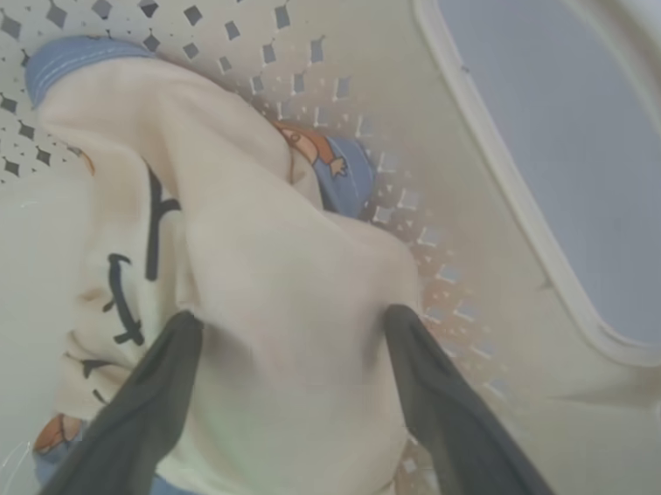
(1) Which object, pixel 522,198 or pixel 12,445, has more distance to the camera?
Solution: Pixel 12,445
(2) In terms of distance to the camera, which is greater: pixel 32,424 or pixel 130,103?
Solution: Pixel 32,424
(3) How far apart are pixel 130,103 and pixel 12,445 in real space, point to point, in centimetres?
Solution: 14.0 centimeters
